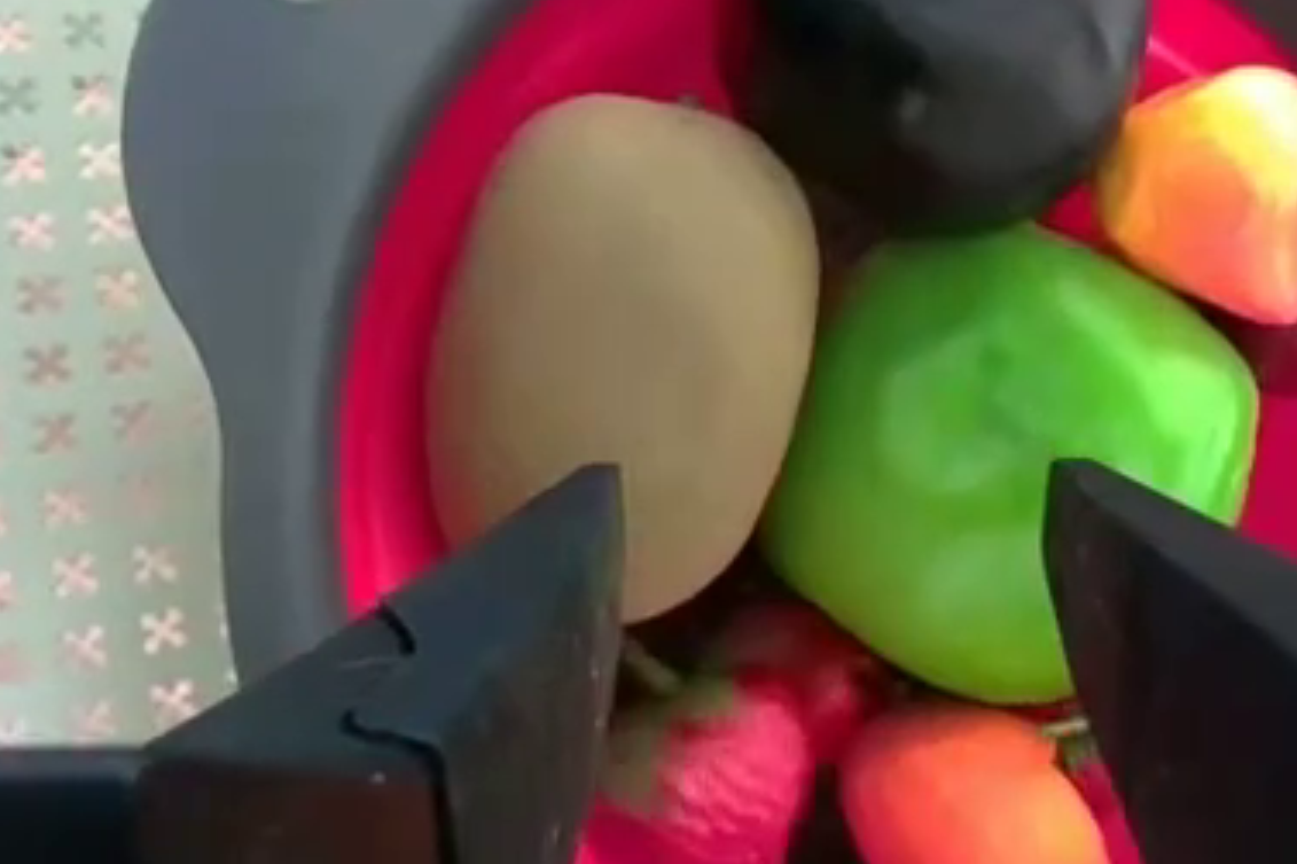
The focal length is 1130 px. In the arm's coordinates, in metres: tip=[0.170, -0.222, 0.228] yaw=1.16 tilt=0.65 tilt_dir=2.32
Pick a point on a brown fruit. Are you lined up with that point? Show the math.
Brown fruit: pixel (620, 339)
Where the gripper would land, going straight down: (750, 540)
Error right in the picture ~ -0.020 m
Error up in the picture ~ 0.023 m
Picture right, in the arm's axes = (cos(yaw), sin(yaw)) = (cos(1.16), sin(1.16)) = (0.399, 0.917)
Picture up, in the arm's axes = (-sin(yaw), cos(yaw)) = (-0.917, 0.399)
Move = error right * picture right + error up * picture up = -0.020 * (0.399, 0.917) + 0.023 * (-0.917, 0.399) = (-0.029, -0.009) m
Target = tip + move = (0.170, -0.222) + (-0.029, -0.009) = (0.141, -0.231) m
Distance to move = sqrt((-0.029)**2 + (-0.009)**2) = 0.030 m
Lined up (within 0.02 m)? 0.030 >= 0.02, so no
